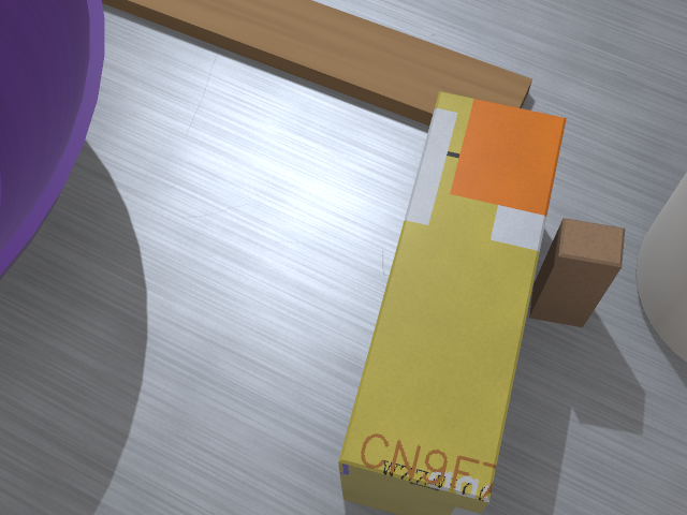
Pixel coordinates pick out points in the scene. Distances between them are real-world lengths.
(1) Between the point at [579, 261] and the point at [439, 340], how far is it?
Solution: 0.052 meters
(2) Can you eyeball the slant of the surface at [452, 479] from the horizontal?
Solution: 0°
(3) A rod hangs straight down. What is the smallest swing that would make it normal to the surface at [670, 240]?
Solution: 90°
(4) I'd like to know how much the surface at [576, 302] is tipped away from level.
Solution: 90°
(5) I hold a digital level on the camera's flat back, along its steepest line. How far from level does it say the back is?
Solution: 24°
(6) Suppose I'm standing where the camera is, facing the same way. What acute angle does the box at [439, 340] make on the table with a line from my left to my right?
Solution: 75°
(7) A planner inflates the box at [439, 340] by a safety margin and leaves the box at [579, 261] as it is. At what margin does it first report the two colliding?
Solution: 0.006 meters
